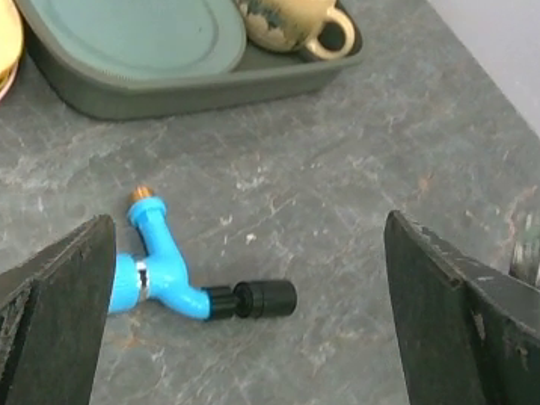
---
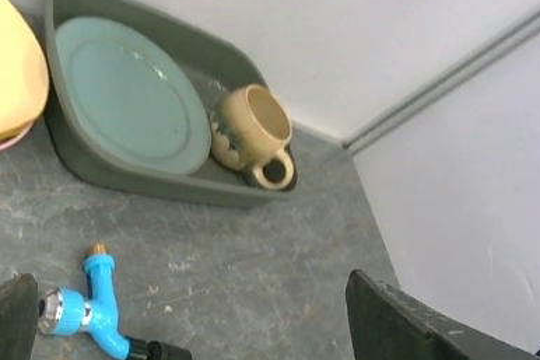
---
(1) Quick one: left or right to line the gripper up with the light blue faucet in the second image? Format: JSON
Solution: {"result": "left"}
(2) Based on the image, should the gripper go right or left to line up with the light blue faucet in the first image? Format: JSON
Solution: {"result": "left"}
